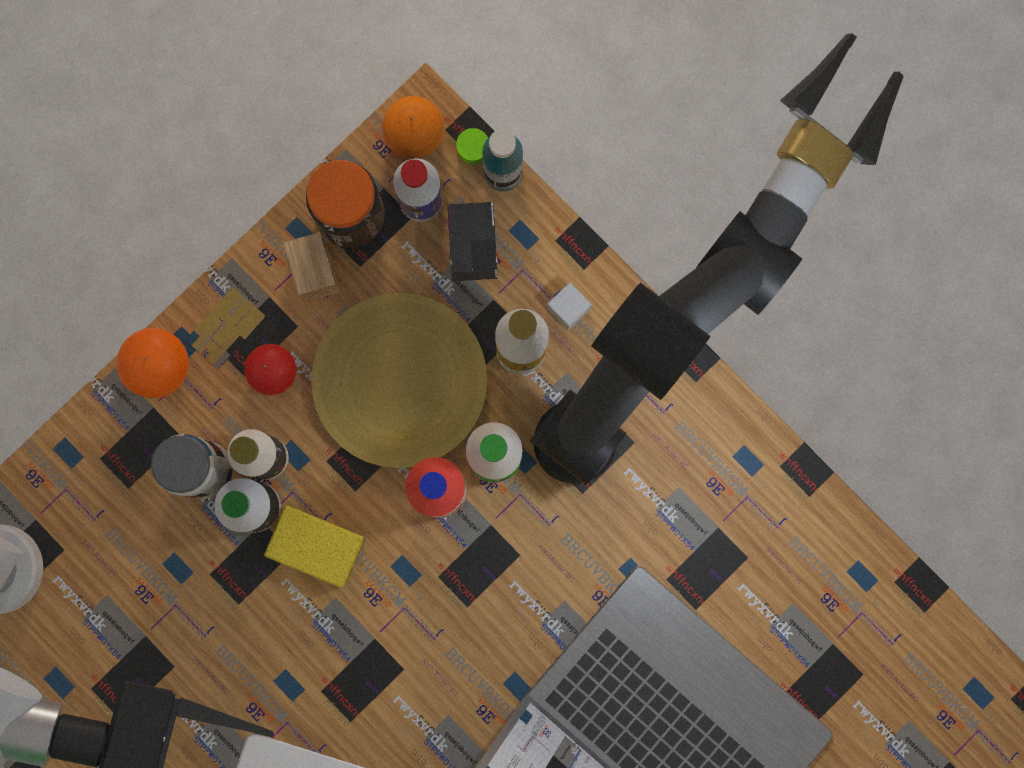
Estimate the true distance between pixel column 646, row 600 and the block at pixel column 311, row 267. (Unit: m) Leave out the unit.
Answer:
0.56
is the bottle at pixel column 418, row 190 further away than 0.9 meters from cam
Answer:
Yes.
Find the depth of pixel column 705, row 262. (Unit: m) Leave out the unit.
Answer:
1.54
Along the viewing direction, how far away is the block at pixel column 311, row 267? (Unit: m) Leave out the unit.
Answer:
1.83
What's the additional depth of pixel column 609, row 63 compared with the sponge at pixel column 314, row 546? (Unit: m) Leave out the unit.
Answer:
0.93
